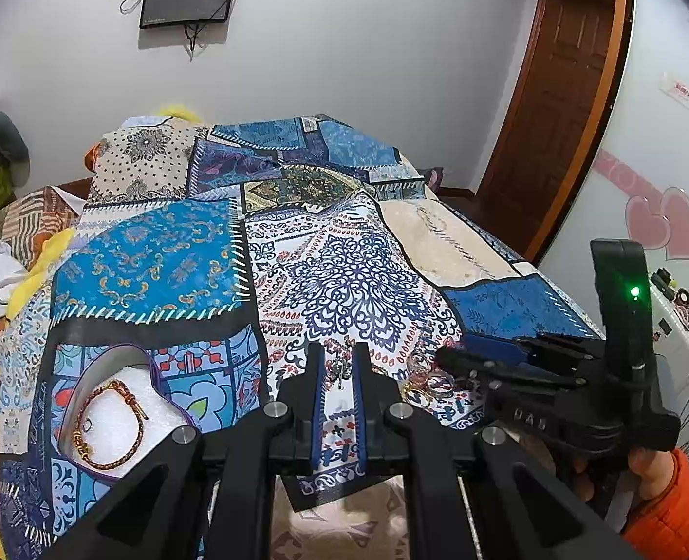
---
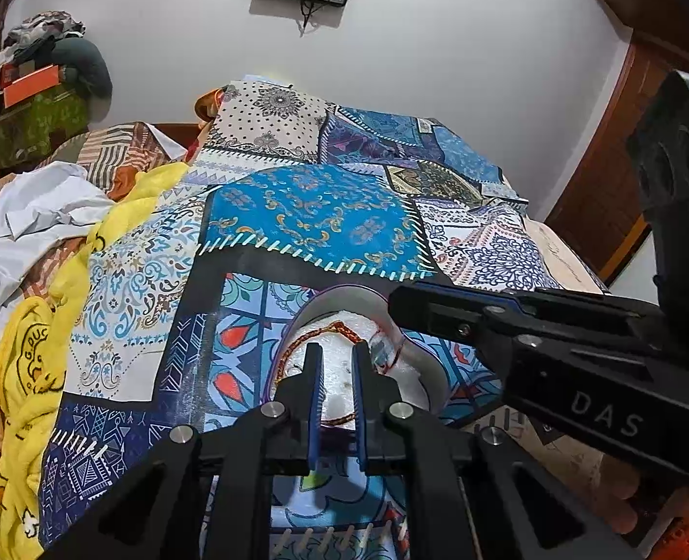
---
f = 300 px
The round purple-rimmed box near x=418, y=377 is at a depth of 17 centimetres.
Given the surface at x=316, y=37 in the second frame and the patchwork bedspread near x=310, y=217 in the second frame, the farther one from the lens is the surface at x=316, y=37 in the second frame.
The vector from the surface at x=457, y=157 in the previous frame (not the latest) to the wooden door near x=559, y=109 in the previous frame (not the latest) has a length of 87 centimetres.
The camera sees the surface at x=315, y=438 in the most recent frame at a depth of 7 centimetres.
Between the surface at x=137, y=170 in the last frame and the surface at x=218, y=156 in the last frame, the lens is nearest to the surface at x=218, y=156 in the last frame.
